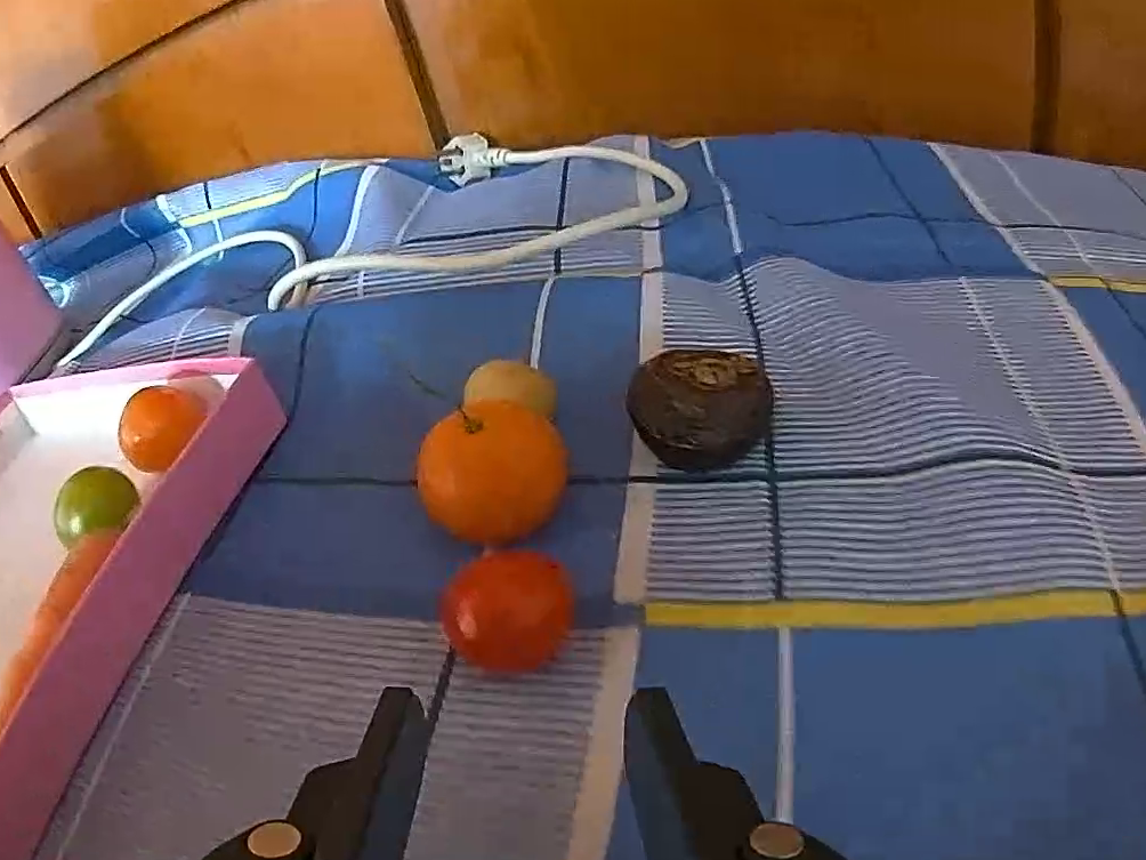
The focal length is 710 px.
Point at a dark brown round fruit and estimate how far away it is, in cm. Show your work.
Location: (699, 409)
Opposite edges: (627, 409), (771, 409)
Span in the image = 771 - 627 = 144 px
Actual span ≈ 4.1 cm
Distance from the camera = focal length · actual span / span in the image = 710 · 4.1 / 144 = 20.2 cm
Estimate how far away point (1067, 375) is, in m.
0.183
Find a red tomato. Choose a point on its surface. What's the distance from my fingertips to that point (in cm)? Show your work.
Where the fingertips would meet: at (527, 712), depth ≈ 12.9 cm
Red tomato: at (509, 605), depth ≈ 15.3 cm
Forward = object depth - fingertip depth = 15.3 - 12.9 = 2.4 cm
Right of the fingertips ≈ -0.4 cm
Down from the fingertips ≈ -1.7 cm
Distance = √(forward² + right² + down²) = √(2.4² + (-0.4)² + (-1.7)²) = 3.0 cm
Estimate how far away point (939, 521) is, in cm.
16.1
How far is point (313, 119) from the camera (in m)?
0.393
